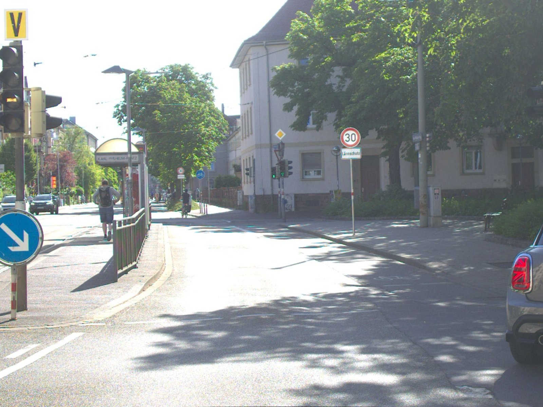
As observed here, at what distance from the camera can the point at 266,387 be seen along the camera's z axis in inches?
354

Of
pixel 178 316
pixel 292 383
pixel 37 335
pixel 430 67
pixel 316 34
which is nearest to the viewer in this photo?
pixel 292 383

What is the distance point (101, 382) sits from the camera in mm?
9182

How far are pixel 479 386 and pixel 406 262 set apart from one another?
14.8 m

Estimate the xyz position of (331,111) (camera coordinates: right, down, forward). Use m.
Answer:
(3.29, -5.04, 63.86)

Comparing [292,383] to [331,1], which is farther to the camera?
[331,1]

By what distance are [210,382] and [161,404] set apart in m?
1.09

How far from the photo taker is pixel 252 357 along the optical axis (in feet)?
34.7

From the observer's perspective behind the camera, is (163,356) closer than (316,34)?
Yes

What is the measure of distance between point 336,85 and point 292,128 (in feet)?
19.0

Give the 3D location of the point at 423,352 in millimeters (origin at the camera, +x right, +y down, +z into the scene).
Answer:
(1410, 1371, 10769)

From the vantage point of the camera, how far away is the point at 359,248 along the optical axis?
2854cm

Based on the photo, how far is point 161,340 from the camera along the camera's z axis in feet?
38.5

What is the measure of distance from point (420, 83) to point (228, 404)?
3593cm

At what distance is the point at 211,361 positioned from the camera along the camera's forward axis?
10.4m

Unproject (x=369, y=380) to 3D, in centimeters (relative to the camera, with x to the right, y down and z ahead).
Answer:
(78, 140, 922)

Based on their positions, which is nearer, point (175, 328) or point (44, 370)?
point (44, 370)

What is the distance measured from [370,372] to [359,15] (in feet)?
168

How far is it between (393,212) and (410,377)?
36496 millimetres

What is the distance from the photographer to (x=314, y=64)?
65298 mm

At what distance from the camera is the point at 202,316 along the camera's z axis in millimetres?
13910

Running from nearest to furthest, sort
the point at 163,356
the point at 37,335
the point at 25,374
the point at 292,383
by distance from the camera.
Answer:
the point at 292,383
the point at 25,374
the point at 163,356
the point at 37,335

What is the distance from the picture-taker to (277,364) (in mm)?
10102
